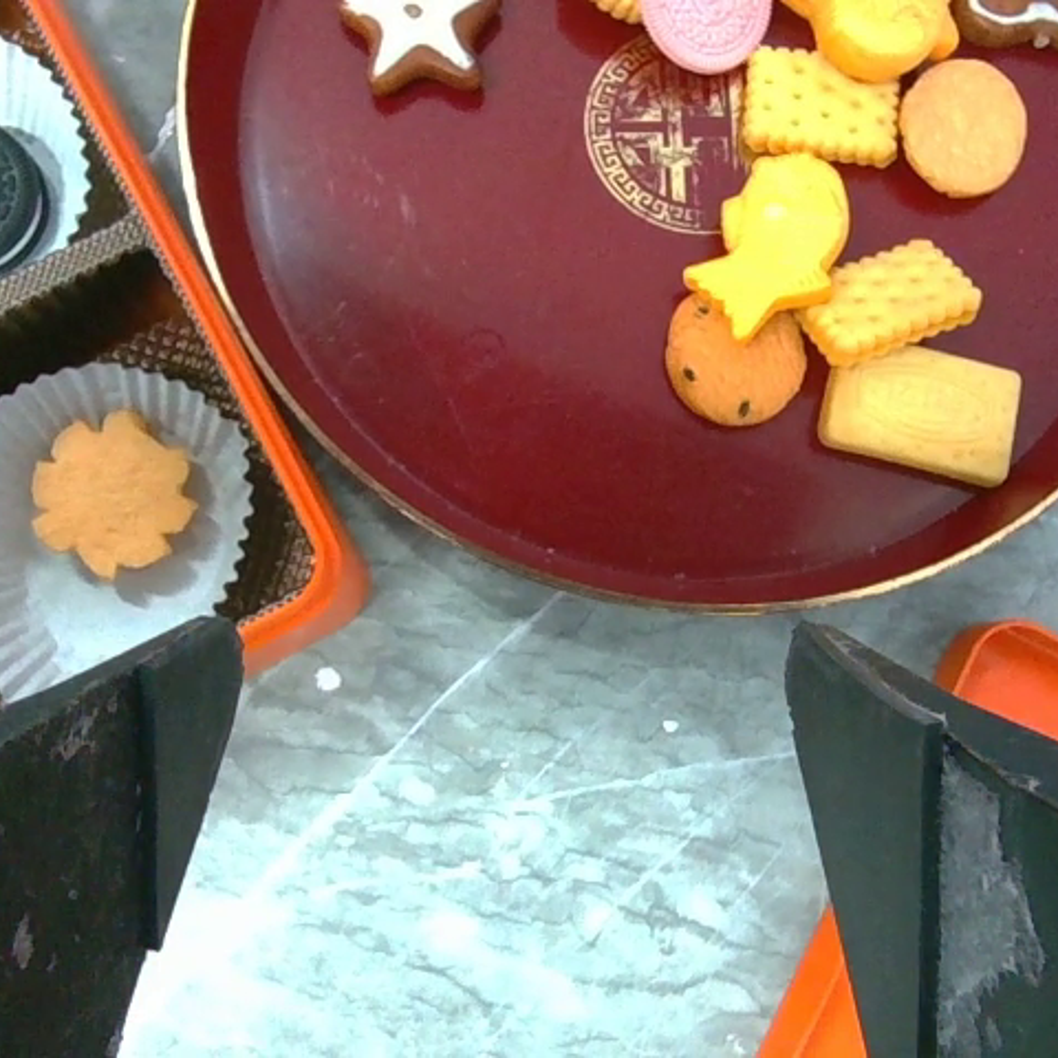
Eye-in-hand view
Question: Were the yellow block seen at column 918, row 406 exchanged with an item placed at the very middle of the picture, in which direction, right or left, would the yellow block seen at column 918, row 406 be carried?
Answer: left

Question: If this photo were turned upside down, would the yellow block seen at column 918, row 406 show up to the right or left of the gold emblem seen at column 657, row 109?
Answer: left

